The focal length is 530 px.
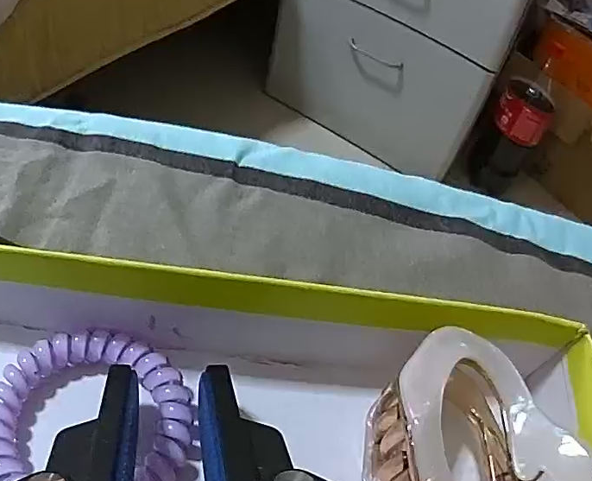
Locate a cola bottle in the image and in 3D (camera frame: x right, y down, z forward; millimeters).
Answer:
(518, 120), at (393, -201, 848)

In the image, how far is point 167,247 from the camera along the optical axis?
158 millimetres

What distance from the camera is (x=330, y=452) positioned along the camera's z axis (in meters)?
0.130

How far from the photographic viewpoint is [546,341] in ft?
0.451

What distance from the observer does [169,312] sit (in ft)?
0.405

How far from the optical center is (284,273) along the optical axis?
0.162 metres

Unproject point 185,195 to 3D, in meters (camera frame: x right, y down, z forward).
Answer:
(-0.036, -0.015, 0.171)

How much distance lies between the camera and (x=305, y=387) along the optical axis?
13.8cm

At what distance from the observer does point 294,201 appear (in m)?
0.179

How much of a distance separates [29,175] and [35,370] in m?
0.075

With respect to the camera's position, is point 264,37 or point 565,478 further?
point 264,37

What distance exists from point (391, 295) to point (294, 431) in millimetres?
42

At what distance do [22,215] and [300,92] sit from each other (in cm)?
86.7

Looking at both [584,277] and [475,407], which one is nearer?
[475,407]

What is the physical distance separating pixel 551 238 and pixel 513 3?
1.974 feet

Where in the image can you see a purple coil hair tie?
(0, 422)

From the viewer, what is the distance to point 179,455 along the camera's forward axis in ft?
0.379

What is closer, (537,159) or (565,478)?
(565,478)

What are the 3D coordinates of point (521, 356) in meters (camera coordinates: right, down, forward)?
(0.067, 0.032, 0.141)
